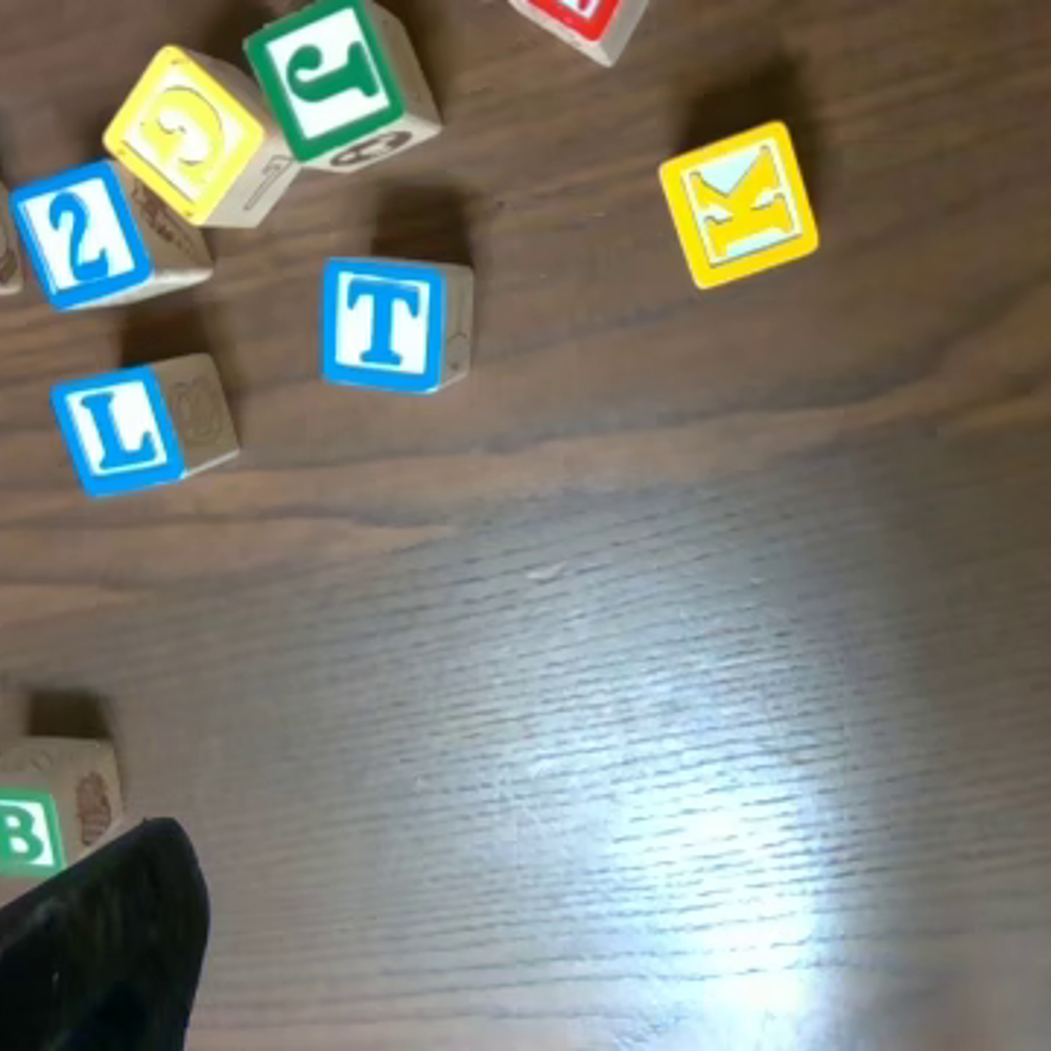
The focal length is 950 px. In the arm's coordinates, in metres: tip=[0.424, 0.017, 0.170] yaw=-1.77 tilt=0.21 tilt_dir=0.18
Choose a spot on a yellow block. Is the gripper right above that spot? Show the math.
Yellow block: pixel (185, 132)
Going straight down, the gripper lands at: (701, 498)
Offset right in the image ≈ -0.123 m
Offset up in the image ≈ 0.094 m
Image right, in the arm's axes = (cos(yaw), sin(yaw)) = (cos(-1.77), sin(-1.77)) = (-0.198, -0.980)
Image up, in the arm's axes = (-sin(yaw), cos(yaw)) = (0.980, -0.198)
Move = offset right × image right + offset up × image up = -0.123 × (-0.198, -0.980) + 0.094 × (0.980, -0.198) = (0.116, 0.102) m
Goal = tip + move = (0.424, 0.017) + (0.116, 0.102) = (0.540, 0.119) m
Length of the move = √(0.116² + 0.102²) = 0.154 m
Lined up (within 0.02 m)? 0.154 ≥ 0.02, so no
